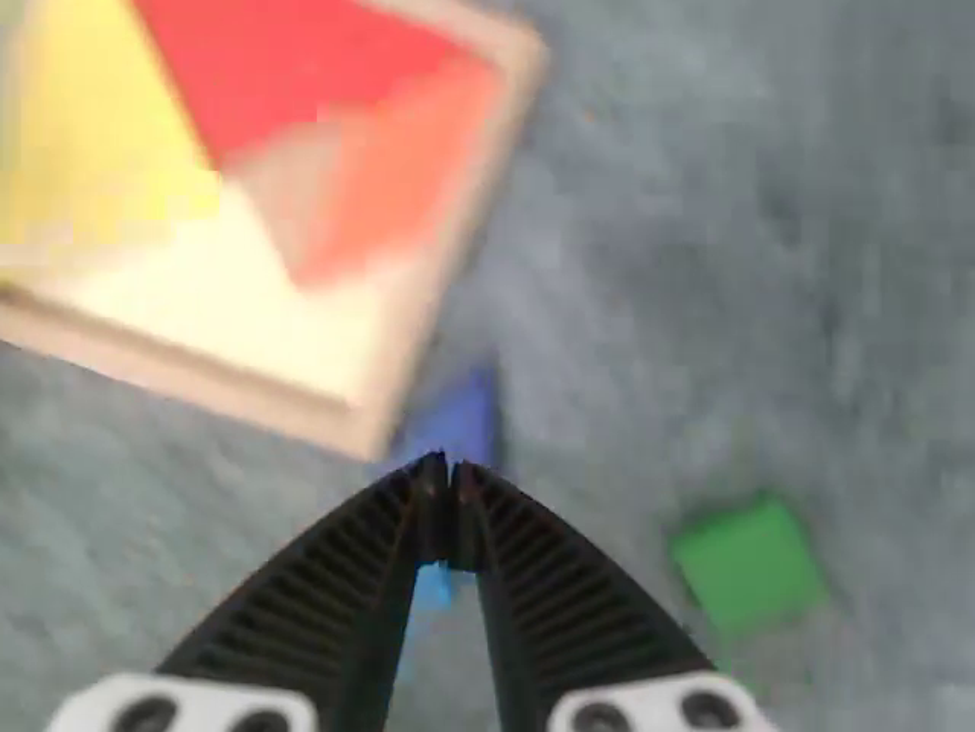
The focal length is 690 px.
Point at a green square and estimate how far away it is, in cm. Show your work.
Location: (750, 561)
Edges: (692, 591), (808, 542)
Span in the image = sqrt((808 - 692)**2 + (591 - 542)**2) = 126 px
Physical span ~ 3.7 cm
Distance = focal length * physical span / span in the image = 690 * 3.7 / 126 = 20.3 cm
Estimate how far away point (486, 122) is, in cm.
16.7
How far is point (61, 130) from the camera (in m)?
0.165
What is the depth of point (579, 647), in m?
0.085
